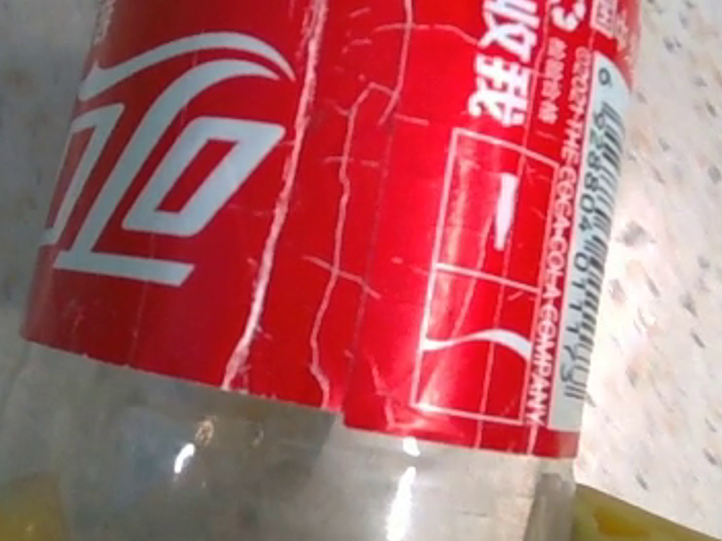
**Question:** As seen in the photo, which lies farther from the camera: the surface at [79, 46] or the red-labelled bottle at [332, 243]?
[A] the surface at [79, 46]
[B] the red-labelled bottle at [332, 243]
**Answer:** A

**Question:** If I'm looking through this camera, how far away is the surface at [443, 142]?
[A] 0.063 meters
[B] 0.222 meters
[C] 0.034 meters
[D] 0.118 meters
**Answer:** A

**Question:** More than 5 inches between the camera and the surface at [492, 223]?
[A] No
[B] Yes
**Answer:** A

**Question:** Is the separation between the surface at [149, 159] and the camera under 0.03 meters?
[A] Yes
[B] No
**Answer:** B

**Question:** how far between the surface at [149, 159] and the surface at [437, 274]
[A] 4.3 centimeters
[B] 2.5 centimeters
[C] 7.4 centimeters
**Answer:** B

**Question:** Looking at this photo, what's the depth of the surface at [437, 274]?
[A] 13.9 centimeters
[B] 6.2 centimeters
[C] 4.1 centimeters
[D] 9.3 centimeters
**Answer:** B

